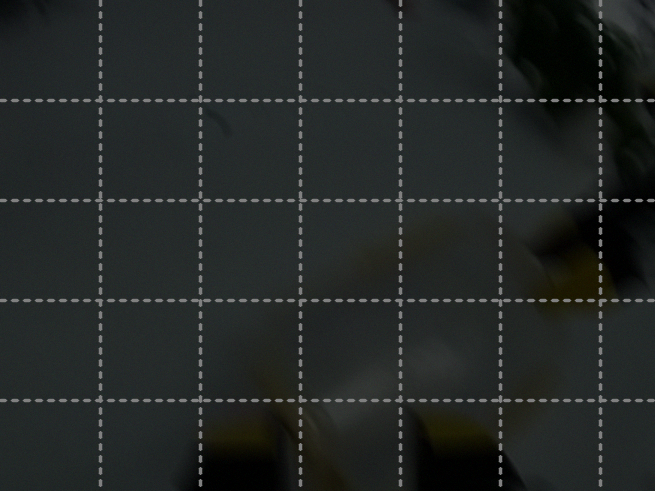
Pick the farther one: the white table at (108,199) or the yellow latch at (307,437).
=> That's the white table.
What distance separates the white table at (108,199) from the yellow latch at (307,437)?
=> ~8.6 inches
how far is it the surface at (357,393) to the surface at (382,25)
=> Somewhere around 24.8 inches.
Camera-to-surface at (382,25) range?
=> Close to 21.1 inches.
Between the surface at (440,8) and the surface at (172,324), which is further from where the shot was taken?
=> That would be the surface at (440,8).
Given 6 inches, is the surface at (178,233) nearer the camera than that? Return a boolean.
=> false
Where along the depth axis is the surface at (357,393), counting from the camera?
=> Its depth is about 7.4 inches.
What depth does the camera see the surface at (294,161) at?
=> Approximately 10.8 inches.
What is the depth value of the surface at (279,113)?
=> It's roughly 12.1 inches from the lens.
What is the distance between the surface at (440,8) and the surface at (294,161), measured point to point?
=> That's roughly 38.0 inches.
